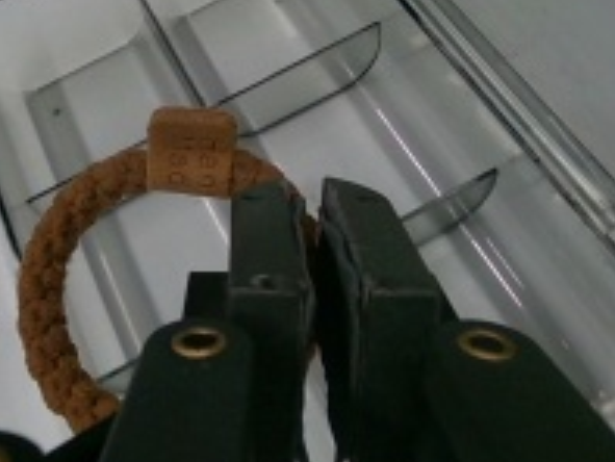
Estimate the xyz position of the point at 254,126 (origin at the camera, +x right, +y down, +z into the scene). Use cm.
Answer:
(-1.8, -3.4, 21.8)

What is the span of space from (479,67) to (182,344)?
131 millimetres

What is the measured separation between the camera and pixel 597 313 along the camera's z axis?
0.178 metres

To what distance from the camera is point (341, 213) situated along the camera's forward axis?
8.9 cm

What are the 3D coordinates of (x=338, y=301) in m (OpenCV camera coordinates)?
(0.003, 0.008, 0.082)

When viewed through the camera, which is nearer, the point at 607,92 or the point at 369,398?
the point at 369,398

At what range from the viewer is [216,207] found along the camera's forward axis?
0.213 m

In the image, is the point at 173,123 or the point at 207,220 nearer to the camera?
the point at 173,123

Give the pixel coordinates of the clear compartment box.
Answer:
(42, 76)

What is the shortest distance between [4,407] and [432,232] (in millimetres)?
136

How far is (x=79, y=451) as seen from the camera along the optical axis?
0.066 metres

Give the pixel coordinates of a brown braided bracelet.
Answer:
[88, 263]

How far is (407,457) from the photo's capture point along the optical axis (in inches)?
3.00

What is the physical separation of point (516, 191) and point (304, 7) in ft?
0.345

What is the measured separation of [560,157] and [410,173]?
57mm

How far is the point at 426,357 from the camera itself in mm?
72

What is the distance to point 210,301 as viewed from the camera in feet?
0.286

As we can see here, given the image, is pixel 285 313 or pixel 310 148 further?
pixel 310 148

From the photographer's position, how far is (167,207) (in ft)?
0.711
